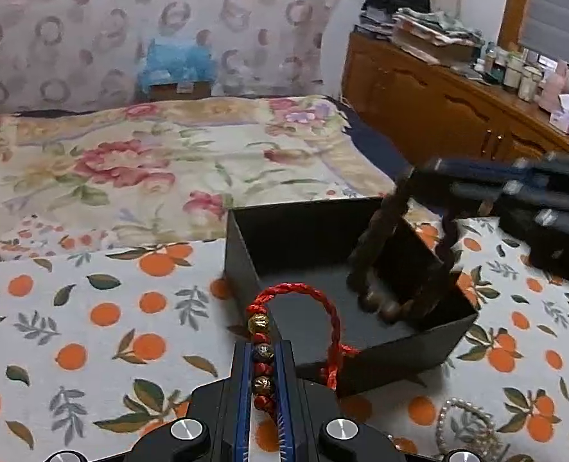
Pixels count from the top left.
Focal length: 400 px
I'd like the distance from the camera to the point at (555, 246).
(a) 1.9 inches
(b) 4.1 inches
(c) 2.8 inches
(b) 4.1 inches
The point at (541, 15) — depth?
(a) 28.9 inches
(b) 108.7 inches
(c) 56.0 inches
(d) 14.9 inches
(c) 56.0 inches
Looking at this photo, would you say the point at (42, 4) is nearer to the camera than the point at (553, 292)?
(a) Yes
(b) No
(b) No
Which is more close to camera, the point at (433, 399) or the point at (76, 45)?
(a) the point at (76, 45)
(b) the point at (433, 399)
(b) the point at (433, 399)
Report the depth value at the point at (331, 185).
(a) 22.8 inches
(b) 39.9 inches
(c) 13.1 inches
(b) 39.9 inches
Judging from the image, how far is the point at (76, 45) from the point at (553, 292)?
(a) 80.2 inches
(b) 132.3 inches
(a) 80.2 inches
